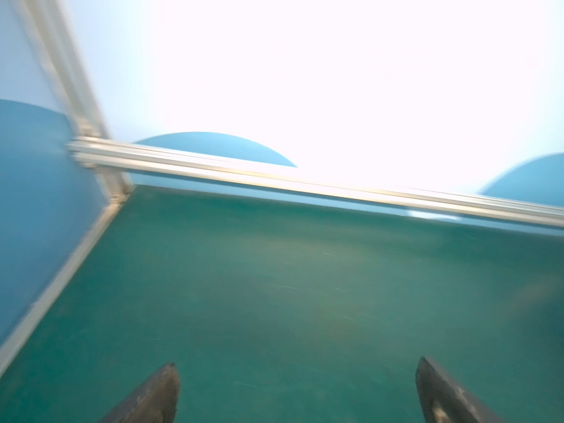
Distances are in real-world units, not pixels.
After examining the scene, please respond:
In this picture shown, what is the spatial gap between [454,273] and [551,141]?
0.949 feet

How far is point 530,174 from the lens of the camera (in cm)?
46.2

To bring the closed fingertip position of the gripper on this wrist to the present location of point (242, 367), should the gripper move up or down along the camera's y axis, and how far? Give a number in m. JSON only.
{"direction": "down", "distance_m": 0.120}

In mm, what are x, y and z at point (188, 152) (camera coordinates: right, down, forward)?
(-163, -94, 441)

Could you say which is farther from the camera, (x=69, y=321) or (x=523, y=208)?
(x=523, y=208)

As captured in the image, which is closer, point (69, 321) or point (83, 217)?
point (69, 321)

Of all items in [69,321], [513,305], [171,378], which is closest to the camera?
[171,378]

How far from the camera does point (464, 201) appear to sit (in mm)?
459

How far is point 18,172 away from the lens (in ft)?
1.17

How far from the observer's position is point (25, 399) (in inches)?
9.46

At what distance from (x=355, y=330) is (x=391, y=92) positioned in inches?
14.10

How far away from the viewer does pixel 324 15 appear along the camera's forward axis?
1.136 ft

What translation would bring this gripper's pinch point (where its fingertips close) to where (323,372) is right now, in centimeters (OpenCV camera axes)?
(4.9, 13.3, 19.5)

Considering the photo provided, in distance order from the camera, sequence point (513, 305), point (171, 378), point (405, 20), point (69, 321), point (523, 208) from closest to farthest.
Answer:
point (171, 378) → point (69, 321) → point (405, 20) → point (513, 305) → point (523, 208)

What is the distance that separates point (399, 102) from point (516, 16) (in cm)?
16.5

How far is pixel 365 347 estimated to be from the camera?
0.31 meters

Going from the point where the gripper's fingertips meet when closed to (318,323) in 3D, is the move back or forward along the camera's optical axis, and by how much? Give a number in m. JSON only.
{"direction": "forward", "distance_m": 0.241}

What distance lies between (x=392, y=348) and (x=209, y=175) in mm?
393

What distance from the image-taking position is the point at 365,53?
0.37m

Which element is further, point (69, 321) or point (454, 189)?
point (454, 189)

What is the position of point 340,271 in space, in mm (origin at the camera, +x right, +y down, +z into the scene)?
(103, 100, 401)

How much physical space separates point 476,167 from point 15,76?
76.0cm

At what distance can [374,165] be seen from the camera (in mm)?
477

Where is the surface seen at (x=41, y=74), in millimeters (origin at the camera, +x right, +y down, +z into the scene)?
(-338, -179, 378)

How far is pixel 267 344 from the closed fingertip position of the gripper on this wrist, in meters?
0.24

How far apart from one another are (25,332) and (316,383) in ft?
1.15

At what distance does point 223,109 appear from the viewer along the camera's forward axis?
42.4 cm
